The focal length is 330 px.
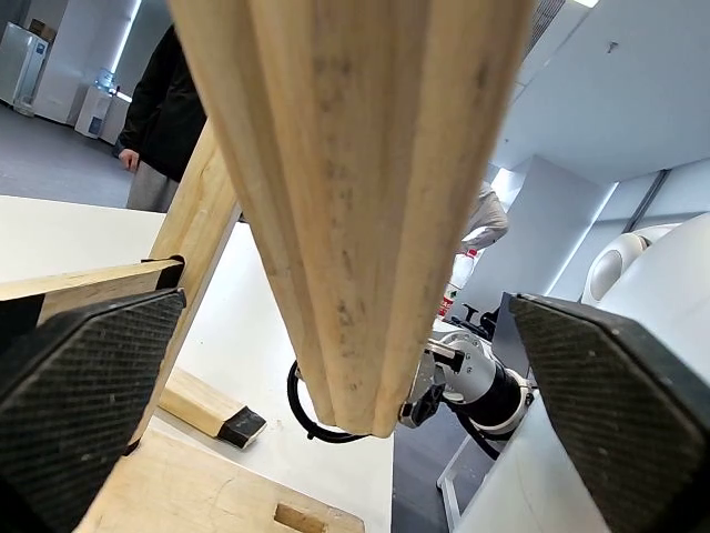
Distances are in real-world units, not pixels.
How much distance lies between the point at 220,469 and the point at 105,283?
15.7 centimetres

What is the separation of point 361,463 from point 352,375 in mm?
281

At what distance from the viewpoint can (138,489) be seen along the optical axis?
19.3cm

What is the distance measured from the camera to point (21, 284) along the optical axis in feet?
0.364

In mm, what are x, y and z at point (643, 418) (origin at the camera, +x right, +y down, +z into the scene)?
(45, 21, 53)

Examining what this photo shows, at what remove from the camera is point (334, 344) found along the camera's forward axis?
0.349 ft

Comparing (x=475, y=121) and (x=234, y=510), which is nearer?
(x=475, y=121)

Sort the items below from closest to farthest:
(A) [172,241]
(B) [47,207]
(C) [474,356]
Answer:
(A) [172,241] → (C) [474,356] → (B) [47,207]

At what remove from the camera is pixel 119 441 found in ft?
0.228

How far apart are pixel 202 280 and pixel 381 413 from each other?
137mm

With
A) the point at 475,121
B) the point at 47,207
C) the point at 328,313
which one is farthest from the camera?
the point at 47,207

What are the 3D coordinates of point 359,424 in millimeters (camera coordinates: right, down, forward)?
(3, 67, 160)

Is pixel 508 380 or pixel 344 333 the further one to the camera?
pixel 508 380

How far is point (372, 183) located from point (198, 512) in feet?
0.743

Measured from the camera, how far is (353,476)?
332 mm

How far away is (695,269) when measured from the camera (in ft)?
0.549

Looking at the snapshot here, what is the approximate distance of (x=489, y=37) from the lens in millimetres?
47

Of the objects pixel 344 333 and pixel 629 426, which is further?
pixel 344 333

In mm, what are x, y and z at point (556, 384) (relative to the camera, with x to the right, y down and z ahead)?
(45, 23, 75)

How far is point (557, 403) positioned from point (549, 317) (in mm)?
19

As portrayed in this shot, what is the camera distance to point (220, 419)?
281 mm

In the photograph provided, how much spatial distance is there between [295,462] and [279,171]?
314 mm

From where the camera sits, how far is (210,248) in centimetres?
20.8
